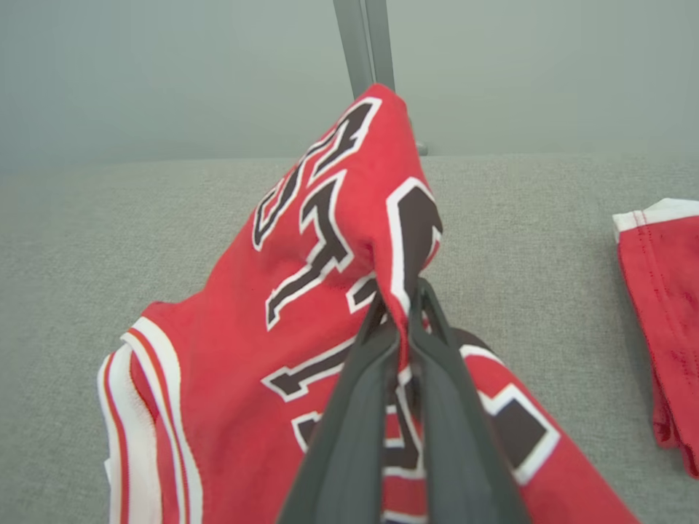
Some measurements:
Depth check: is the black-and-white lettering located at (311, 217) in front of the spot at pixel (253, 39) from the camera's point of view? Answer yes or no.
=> Yes
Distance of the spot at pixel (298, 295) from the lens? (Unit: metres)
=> Approx. 0.12 metres
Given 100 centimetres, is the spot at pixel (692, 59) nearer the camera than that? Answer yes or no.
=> Yes
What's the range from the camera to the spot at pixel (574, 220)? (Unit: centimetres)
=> Approx. 26 centimetres
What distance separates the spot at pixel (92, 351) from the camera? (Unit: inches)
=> Approx. 10 inches
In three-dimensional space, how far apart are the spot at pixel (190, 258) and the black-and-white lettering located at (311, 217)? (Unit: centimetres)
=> Approx. 22 centimetres
